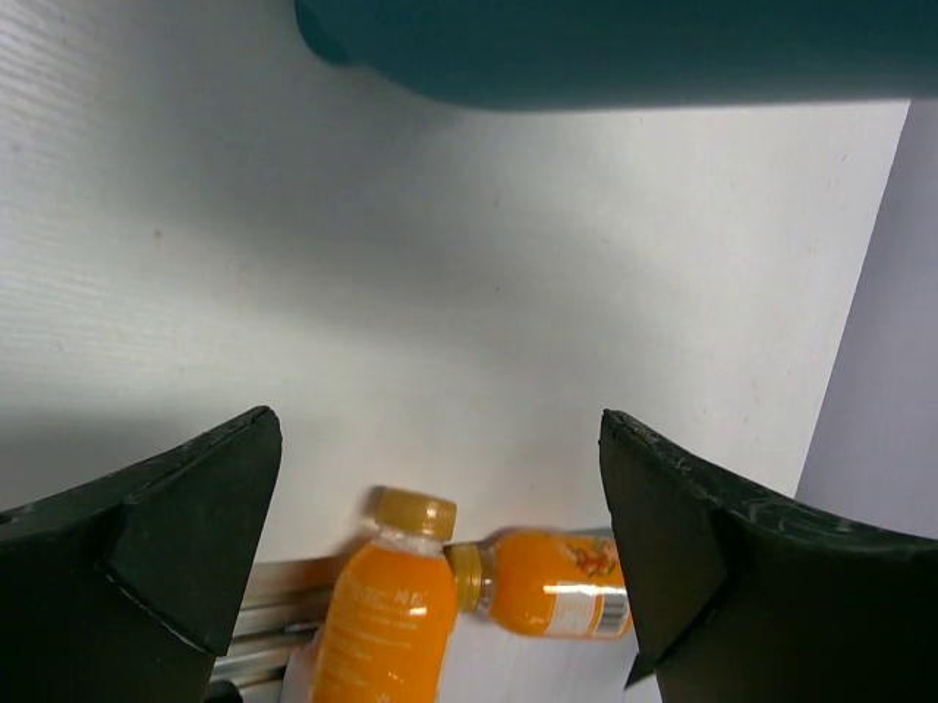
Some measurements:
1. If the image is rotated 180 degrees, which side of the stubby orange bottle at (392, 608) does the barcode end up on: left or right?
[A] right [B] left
B
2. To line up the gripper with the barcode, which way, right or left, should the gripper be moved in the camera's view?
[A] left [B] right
B
